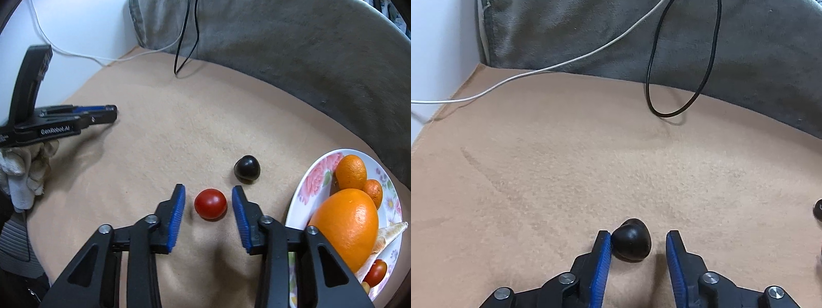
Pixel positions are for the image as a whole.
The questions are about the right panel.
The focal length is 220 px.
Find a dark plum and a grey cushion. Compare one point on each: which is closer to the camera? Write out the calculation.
Dark plum: at (632, 240), depth ≈ 11.3 cm
Grey cushion: at (762, 45), depth ≈ 18.8 cm
Comparison: 11.3 < 18.8
Closer to the camera: dark plum
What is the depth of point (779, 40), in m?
0.18
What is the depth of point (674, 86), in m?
0.25
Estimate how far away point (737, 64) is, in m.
0.21
